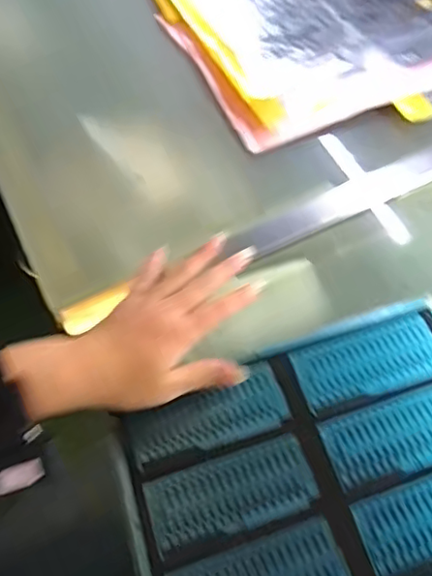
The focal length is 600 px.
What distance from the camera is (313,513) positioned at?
448mm

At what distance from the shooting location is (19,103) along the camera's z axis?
756mm

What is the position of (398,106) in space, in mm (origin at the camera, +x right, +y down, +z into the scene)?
(194, -193, 620)

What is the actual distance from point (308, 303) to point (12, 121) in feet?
1.515

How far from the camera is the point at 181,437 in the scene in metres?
0.473

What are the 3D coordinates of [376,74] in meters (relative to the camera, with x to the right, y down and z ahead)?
(0.176, -0.235, 0.640)

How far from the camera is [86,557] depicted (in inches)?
21.83

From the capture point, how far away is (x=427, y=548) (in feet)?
1.409

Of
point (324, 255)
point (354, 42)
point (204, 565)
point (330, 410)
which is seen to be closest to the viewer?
point (204, 565)

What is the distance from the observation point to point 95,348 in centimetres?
44.5

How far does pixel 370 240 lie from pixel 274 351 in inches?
5.86

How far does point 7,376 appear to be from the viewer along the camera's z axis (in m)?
0.409

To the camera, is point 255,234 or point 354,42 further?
point 354,42

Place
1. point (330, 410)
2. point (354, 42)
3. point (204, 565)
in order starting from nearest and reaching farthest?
point (204, 565) → point (330, 410) → point (354, 42)

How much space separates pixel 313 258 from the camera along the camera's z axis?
55.8 centimetres

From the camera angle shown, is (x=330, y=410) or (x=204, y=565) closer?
(x=204, y=565)

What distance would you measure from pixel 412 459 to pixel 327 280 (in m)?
0.174

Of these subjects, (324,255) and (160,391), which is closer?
(160,391)

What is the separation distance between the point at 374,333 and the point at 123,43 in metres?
0.495

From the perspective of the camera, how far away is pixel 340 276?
55.2 centimetres

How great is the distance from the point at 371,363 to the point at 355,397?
3.3cm

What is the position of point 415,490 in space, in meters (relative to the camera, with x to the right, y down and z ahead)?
(0.151, 0.153, 0.450)

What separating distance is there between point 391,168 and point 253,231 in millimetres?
160
